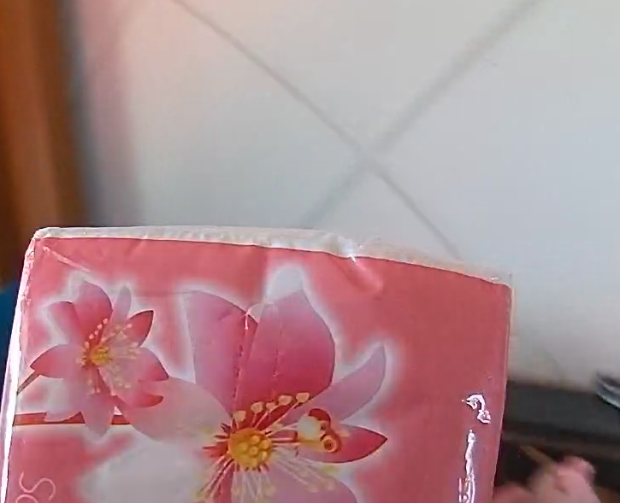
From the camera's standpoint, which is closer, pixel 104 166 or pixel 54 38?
pixel 54 38

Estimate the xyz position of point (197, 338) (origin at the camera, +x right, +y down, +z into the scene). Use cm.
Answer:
(-1.8, 1.4, 8.3)

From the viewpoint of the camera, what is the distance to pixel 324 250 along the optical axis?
0.086 meters

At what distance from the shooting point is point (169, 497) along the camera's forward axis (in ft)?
0.244

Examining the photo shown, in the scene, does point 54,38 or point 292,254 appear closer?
point 292,254

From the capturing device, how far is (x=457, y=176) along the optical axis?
612mm

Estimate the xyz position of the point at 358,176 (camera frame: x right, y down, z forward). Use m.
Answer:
(0.061, -0.095, 0.653)

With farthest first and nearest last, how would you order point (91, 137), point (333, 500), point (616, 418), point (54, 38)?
point (91, 137)
point (54, 38)
point (616, 418)
point (333, 500)

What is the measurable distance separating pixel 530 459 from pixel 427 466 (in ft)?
1.719

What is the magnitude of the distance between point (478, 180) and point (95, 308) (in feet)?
1.897

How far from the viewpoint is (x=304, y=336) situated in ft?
0.269

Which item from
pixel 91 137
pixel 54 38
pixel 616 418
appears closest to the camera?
pixel 616 418

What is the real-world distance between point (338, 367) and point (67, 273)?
0.169 feet

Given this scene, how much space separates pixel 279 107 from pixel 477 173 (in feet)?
0.839

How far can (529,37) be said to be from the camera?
0.541 meters

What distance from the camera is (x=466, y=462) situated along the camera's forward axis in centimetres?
7.5

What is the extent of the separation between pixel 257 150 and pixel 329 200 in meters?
0.114

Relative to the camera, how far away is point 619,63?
510 millimetres

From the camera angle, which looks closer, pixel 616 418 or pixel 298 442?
pixel 298 442

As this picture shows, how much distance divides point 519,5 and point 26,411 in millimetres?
633

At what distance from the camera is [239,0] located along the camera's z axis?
2.105ft

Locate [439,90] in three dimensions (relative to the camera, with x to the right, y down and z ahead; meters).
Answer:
(0.155, -0.195, 0.595)

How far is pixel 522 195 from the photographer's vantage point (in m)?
0.590
